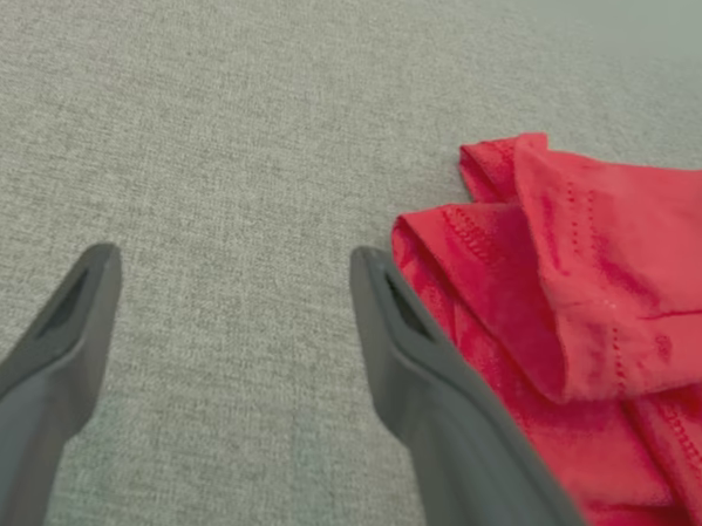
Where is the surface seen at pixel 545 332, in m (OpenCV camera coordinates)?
(0.049, 0.017, 0.161)

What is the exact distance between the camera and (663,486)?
0.157m

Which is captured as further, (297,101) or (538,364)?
(297,101)

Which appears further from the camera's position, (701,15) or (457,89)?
(701,15)

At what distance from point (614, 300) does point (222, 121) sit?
0.127 metres

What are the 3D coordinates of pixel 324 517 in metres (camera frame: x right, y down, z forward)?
(-0.006, 0.057, 0.133)

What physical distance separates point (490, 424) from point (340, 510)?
73 millimetres

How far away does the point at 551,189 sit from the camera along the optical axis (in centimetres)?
17.0

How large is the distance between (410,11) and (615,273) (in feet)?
0.643

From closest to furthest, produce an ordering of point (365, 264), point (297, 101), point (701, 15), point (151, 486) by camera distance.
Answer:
point (365, 264)
point (151, 486)
point (297, 101)
point (701, 15)

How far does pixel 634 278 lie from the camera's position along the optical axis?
0.161 m

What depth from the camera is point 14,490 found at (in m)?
0.061

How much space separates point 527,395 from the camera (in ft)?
0.528

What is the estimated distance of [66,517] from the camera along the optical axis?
0.110 meters

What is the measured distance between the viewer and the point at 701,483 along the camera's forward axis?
0.154m

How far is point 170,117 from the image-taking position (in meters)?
0.182

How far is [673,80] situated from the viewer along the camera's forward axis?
0.370 metres

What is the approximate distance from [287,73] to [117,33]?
6.8 centimetres

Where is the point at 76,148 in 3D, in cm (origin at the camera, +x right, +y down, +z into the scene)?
(-8.2, -3.6, 15.9)

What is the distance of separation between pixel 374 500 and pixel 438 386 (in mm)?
72

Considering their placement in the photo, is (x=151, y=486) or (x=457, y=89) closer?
(x=151, y=486)

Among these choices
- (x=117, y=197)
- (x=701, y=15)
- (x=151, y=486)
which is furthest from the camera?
(x=701, y=15)

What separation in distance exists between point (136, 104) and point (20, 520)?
5.85 inches
